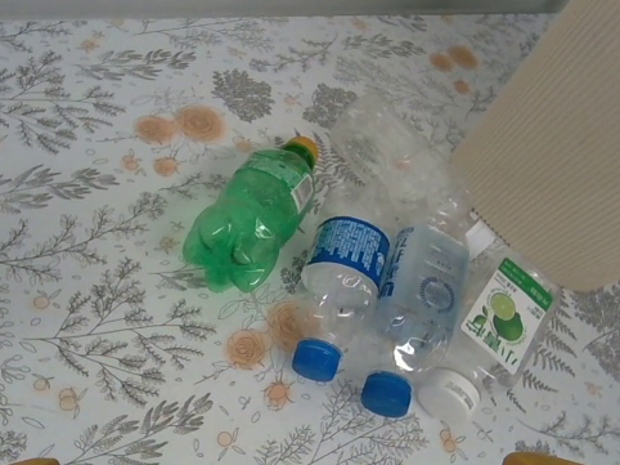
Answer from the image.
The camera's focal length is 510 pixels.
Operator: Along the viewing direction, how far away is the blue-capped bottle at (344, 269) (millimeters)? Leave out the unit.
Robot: 348
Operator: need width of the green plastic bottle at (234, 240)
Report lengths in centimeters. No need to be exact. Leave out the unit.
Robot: 6
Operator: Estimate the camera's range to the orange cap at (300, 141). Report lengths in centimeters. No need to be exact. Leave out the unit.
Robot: 42
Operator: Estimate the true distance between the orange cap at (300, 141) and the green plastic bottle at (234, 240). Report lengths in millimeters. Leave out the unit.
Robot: 140
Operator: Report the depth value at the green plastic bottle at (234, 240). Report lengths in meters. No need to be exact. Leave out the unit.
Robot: 0.32
